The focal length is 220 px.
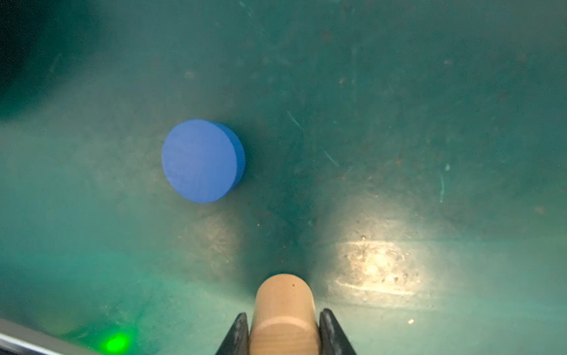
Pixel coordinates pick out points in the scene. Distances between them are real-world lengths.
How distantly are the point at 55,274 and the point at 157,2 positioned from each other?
13.8 cm

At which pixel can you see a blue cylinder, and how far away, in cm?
(200, 160), 8.3 cm

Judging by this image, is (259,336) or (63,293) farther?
(63,293)

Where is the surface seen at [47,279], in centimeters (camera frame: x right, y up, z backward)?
(-13.1, -5.2, -11.6)

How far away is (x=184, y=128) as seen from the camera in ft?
0.267

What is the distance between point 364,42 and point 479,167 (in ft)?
0.218

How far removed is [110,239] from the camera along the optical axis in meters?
0.109

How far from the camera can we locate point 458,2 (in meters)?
0.082

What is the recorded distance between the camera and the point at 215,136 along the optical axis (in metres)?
0.081

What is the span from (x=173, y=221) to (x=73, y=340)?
0.104 metres

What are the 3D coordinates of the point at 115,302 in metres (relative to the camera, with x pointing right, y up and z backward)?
(-0.093, -0.064, -0.116)

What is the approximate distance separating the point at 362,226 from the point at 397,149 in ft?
0.112

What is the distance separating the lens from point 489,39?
0.273 feet

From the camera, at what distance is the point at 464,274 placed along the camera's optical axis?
0.327 ft

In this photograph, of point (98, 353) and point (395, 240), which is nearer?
point (395, 240)

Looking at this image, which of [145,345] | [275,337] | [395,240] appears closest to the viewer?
[275,337]

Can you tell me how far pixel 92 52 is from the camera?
93 millimetres

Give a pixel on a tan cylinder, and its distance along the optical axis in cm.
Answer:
[284, 318], 7.7 cm

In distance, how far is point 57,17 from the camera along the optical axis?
0.091 meters
